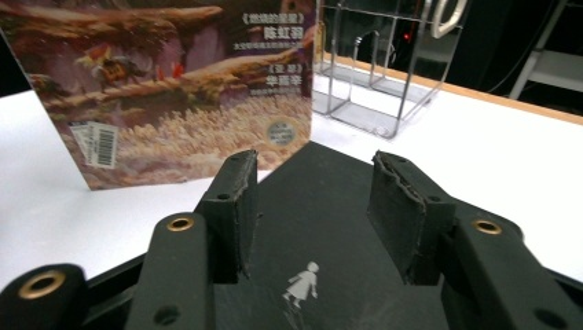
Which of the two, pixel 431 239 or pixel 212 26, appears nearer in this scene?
pixel 431 239

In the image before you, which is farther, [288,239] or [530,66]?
[530,66]

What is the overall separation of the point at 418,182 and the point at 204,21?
0.562ft

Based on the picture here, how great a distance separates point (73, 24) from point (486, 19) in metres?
1.620

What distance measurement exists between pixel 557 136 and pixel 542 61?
1507 mm

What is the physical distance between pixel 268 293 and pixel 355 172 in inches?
4.03

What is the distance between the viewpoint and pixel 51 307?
4.9cm

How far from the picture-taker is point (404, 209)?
8.0 centimetres

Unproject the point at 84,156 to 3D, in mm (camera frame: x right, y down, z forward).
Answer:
(-156, -7, 224)

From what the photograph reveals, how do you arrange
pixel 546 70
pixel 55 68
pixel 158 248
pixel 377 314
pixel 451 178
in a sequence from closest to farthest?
pixel 158 248, pixel 377 314, pixel 55 68, pixel 451 178, pixel 546 70

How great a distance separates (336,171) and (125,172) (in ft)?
0.551

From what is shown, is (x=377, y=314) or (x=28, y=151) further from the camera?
(x=28, y=151)

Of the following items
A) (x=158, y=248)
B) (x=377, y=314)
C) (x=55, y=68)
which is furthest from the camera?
(x=55, y=68)

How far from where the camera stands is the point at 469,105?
36.5 centimetres

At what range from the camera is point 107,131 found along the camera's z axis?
0.217 metres

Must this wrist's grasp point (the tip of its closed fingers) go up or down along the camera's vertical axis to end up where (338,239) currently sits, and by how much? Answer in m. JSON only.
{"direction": "down", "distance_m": 0.034}

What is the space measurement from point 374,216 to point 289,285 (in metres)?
0.064

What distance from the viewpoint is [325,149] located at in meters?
0.226

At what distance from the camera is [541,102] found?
159.5 cm

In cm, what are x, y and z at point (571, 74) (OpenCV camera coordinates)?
(128.7, -41.2, 136.4)

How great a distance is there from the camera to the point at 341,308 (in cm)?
13.3

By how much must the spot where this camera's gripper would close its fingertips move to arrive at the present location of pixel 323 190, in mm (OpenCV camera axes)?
(12, 10, 80)

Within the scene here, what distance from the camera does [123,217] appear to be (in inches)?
8.79

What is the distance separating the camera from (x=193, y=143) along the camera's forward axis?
238 millimetres

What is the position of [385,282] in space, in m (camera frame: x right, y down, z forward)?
(0.045, 0.056, 0.142)

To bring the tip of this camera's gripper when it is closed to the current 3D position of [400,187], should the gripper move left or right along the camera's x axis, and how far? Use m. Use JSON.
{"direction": "right", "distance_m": 0.021}

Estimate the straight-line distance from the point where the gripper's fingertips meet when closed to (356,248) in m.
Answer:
0.065
